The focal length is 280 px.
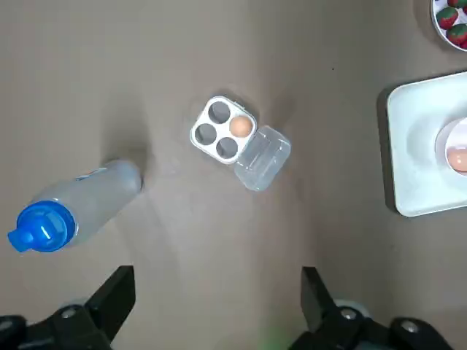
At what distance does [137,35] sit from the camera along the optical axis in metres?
0.514

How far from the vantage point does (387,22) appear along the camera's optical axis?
512 millimetres

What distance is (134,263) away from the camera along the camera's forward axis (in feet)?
2.014

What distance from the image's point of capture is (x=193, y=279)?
623 mm

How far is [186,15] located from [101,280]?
0.572m

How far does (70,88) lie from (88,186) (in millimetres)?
249

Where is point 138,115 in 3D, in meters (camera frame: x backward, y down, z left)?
(-0.545, -0.123, 0.186)

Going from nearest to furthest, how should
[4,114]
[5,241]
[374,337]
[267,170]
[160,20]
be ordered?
[374,337] < [267,170] < [160,20] < [4,114] < [5,241]

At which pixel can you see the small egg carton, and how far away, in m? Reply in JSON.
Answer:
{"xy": [223, 130], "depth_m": 0.518}

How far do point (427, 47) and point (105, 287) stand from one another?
0.646 m

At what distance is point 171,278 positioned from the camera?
24.51 inches

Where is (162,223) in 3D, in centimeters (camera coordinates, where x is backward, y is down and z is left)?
(-59.4, 9.3, 15.0)

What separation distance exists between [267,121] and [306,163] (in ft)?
0.375

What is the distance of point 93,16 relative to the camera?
0.507m

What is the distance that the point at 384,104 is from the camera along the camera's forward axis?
54.4 centimetres

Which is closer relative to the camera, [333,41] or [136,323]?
[333,41]

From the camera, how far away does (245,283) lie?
626 millimetres

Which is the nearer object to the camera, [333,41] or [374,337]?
[374,337]
